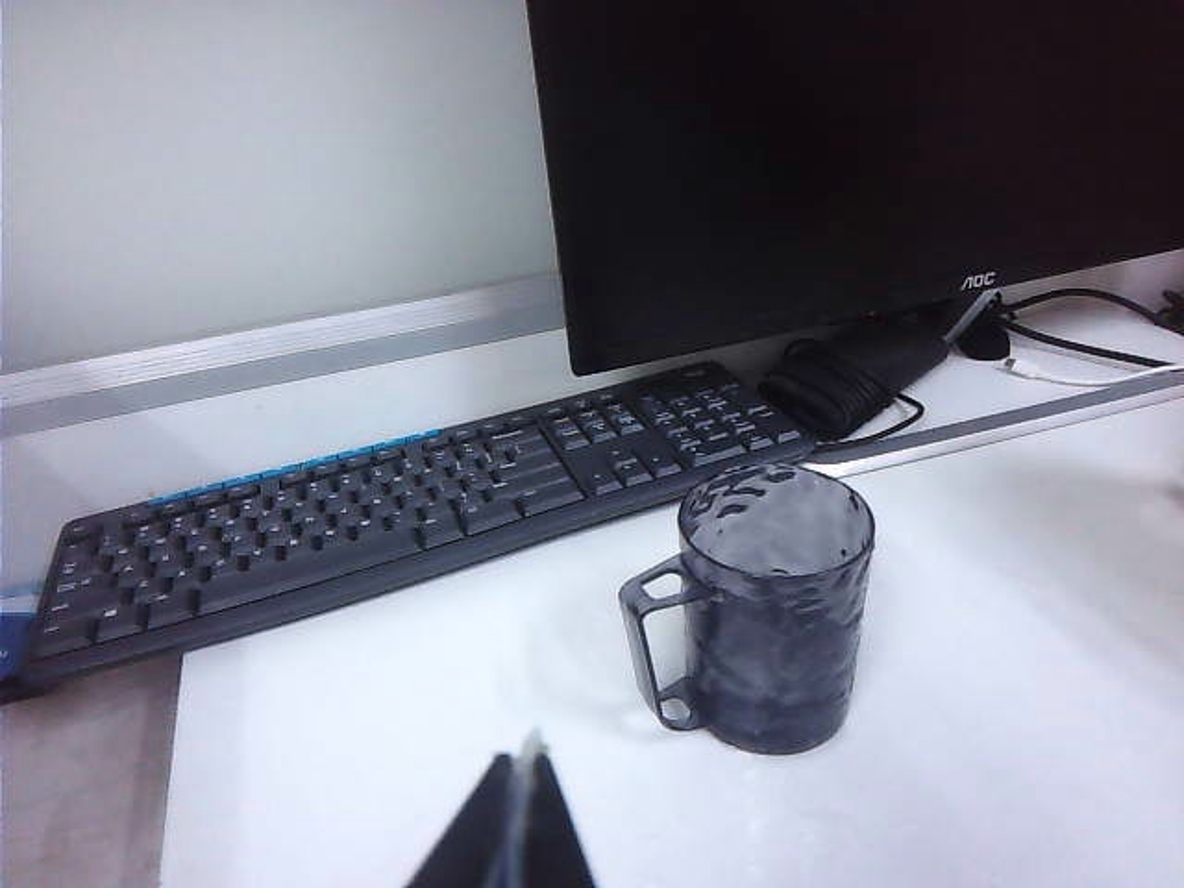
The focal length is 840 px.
Question: Can you see whether the black keyboard or the dark cup is farther from the camera?
Answer: black keyboard

Question: open gripper how much for the dark cup in cm? Digits only.
Answer: 9.3

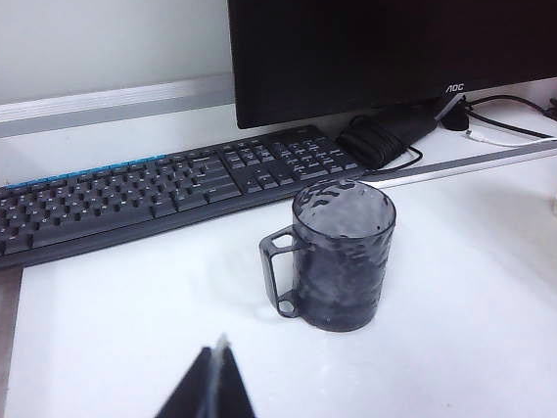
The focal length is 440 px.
Question: Can you see whether the black keyboard or the dark cup is farther from the camera?
Answer: black keyboard

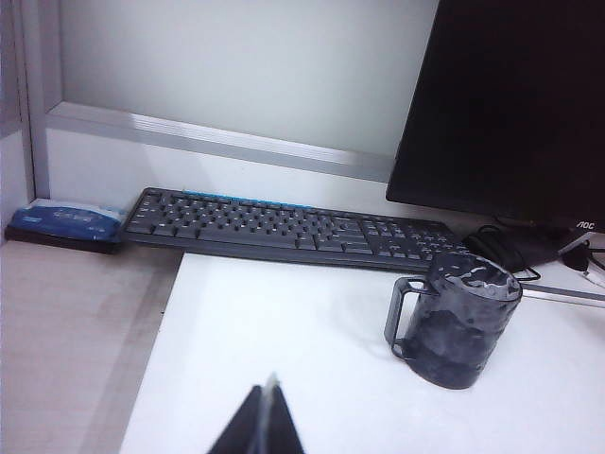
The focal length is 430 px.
Question: Can you see whether the dark cup or the black keyboard is farther from the camera?
Answer: black keyboard

